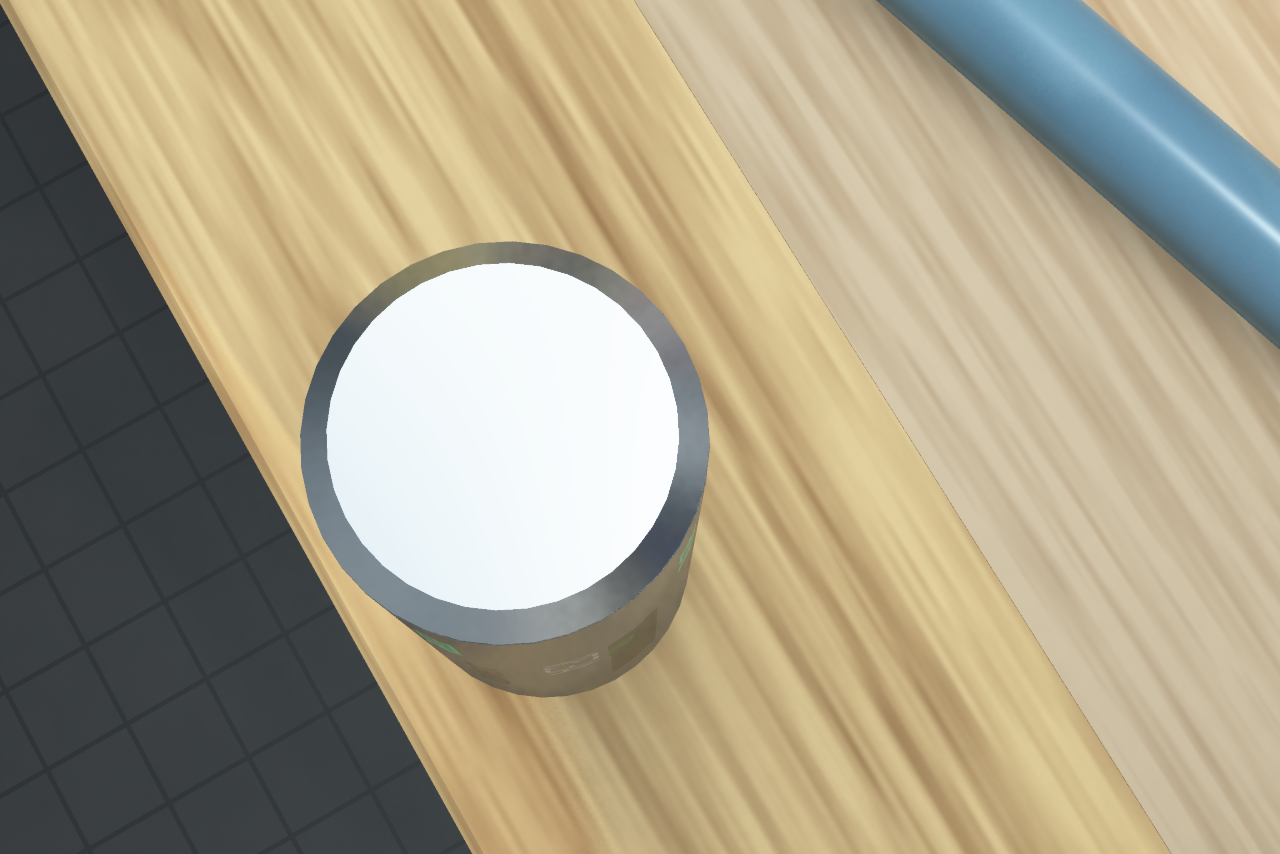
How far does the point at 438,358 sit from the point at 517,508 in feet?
0.07

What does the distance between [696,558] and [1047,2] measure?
0.12 metres

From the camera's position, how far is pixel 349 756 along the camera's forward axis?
3.853ft

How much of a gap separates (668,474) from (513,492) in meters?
0.02

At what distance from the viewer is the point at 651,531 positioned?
0.27m

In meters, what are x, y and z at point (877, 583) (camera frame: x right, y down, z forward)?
(0.045, 0.030, 0.403)

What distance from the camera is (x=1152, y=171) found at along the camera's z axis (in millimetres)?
392

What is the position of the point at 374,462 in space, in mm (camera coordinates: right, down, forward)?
(-34, 5, 271)

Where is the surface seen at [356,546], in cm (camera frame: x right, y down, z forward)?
(-3.6, 1.5, 27.0)

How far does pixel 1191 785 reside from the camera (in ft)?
1.30

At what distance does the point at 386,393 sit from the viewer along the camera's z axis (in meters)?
0.27

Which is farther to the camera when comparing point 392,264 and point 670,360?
point 392,264

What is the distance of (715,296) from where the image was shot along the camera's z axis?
1.354ft

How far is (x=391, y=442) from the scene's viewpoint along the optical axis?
10.69 inches

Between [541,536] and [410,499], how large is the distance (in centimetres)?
1.7

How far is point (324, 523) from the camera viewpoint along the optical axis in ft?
0.90

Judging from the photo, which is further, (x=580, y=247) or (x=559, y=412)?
(x=580, y=247)

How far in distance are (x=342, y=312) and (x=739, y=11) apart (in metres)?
0.10

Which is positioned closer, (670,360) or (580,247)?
(670,360)

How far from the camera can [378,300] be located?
277mm
